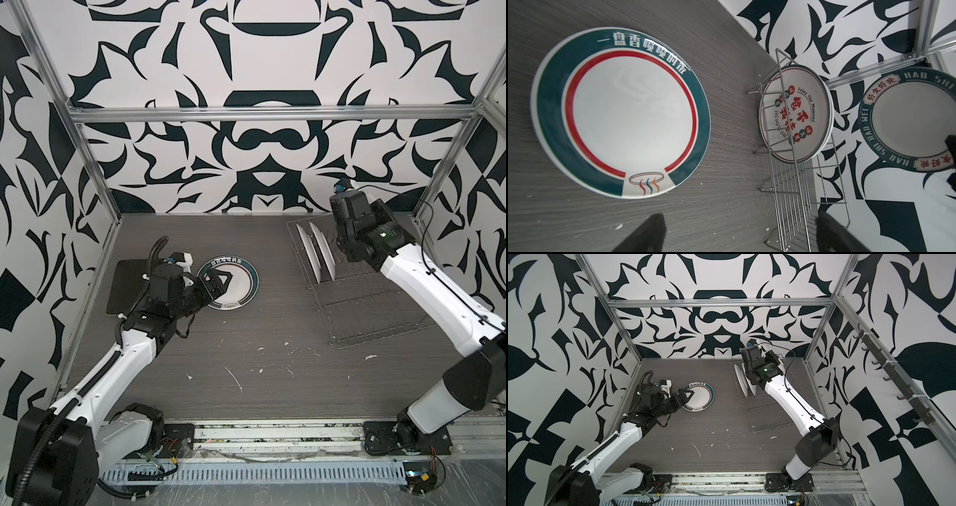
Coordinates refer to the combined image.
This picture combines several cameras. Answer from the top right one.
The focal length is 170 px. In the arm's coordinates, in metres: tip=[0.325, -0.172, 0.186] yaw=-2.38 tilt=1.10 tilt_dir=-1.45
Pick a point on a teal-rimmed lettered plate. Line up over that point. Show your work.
Teal-rimmed lettered plate: pixel (918, 119)
Going straight down, the gripper lands at: (621, 207)
Gap right in the picture: about 0.400 m
Gap up in the picture: about 0.138 m
Picture right, in the arm's axes = (cos(yaw), sin(yaw)) = (cos(-2.38), sin(-2.38)) = (-0.724, -0.690)
Picture up, in the arm's axes = (-sin(yaw), cos(yaw)) = (0.690, -0.724)
Move = gap right * picture right + gap up * picture up = 0.400 * (-0.724, -0.690) + 0.138 * (0.690, -0.724) = (-0.194, -0.376) m
Goal = tip + move = (0.325, -0.172) + (-0.194, -0.376) = (0.131, -0.548) m
Length of the move = sqrt((-0.194)^2 + (-0.376)^2) = 0.423 m
Lined up before moving (within 0.02 m)? 0.423 >= 0.02, so no
